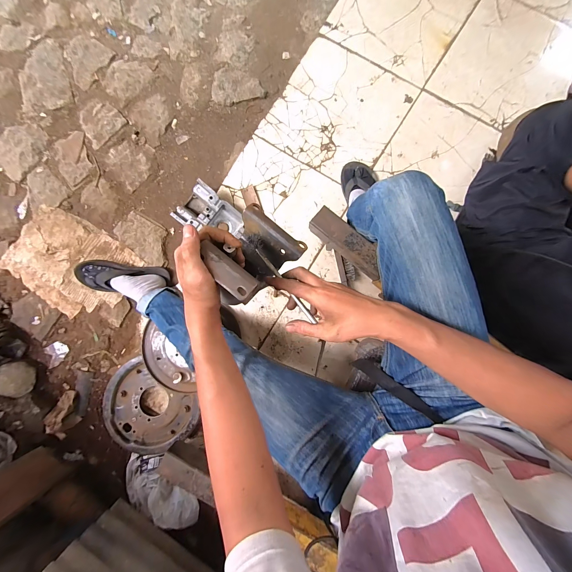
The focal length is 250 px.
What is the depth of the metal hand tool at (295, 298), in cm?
36.1
